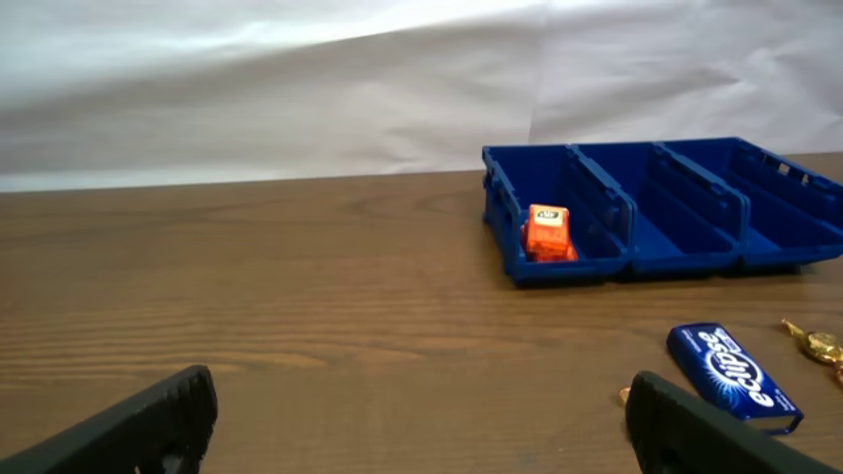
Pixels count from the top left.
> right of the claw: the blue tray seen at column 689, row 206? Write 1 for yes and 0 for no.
1
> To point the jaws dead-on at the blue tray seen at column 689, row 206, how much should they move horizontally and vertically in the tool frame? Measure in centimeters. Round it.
25cm right, 8cm down
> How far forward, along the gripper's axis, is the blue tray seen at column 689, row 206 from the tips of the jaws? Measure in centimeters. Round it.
about 33cm
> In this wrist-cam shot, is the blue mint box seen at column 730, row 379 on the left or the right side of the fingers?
right
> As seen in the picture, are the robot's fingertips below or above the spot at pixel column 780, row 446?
above
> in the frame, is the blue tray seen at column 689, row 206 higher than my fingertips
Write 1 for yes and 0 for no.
1
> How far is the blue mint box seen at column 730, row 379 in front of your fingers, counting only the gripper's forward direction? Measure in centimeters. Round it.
about 14cm
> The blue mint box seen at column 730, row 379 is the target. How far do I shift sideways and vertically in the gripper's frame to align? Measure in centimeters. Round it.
19cm right, 13cm down
